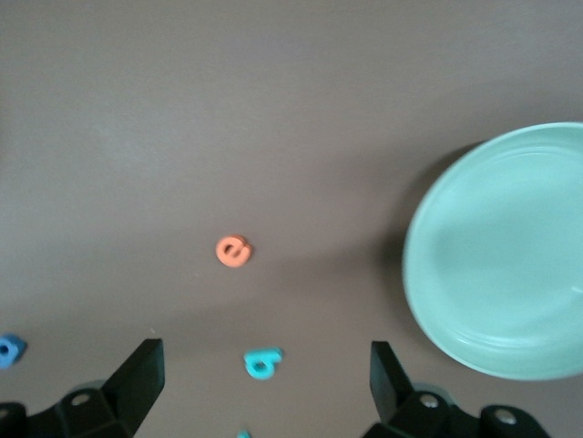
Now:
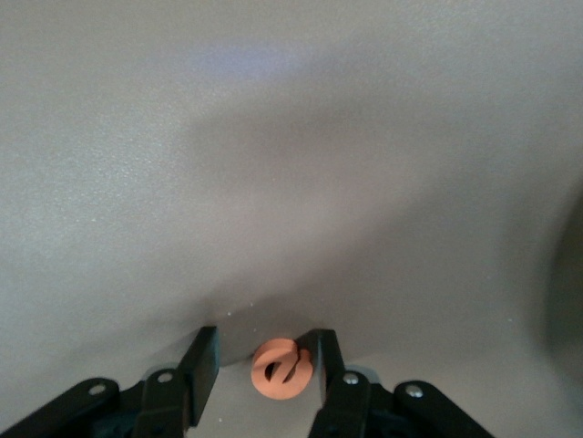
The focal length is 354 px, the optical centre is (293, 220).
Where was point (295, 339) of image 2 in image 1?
[244, 237]
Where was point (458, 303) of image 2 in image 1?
[333, 235]
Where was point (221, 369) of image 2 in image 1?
[202, 244]
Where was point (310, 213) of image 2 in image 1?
[261, 169]
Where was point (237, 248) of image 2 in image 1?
[221, 181]
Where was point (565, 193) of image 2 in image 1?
[399, 186]
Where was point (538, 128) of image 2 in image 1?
[387, 148]
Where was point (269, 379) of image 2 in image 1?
[225, 253]
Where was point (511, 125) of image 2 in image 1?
[373, 144]
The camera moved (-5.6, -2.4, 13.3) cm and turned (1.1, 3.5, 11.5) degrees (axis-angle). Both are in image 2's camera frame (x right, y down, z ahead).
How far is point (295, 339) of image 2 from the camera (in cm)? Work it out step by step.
Match in image 1: (244, 237)
Lens distortion: small
Corrected for the turn = (244, 237) rotated by (-1.1, -3.5, -11.5) degrees = (227, 256)
Disparity in y = 256 - 339 = -83 px
Pixels from centre = 256 - 220 = 36 px
Depth = (focal length * move down - pixels from centre * move ahead) / disparity = (354 * (-2.4) - 36 * 13.3) / (-83) = (-849.6 - 478.8) / (-83) = -1328.4 / (-83) = 16.0 cm
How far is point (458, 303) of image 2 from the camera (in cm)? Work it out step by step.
Match in image 1: (333, 235)
Lens distortion: small
Corrected for the turn = (333, 235) rotated by (-1.1, -3.5, -11.5) degrees = (314, 236)
Disparity in x = 314 - 458 = -144 px
Pixels from centre = 314 - 293 = 21 px
Depth = (focal length * move right - pixels from centre * move ahead) / disparity = (354 * (-5.6) - 21 * 13.3) / (-144) = (-1982.4 - 279.3) / (-144) = -2261.7 / (-144) = 15.7 cm
